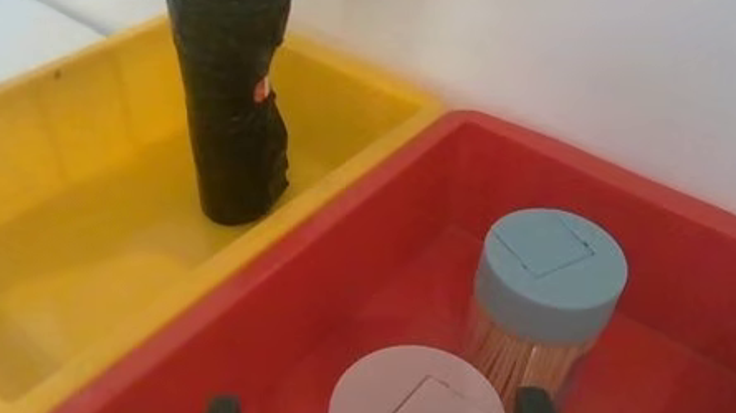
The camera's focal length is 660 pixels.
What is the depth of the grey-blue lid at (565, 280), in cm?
21.8
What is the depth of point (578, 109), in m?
0.30
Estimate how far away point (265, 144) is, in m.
0.32
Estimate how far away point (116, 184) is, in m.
0.37
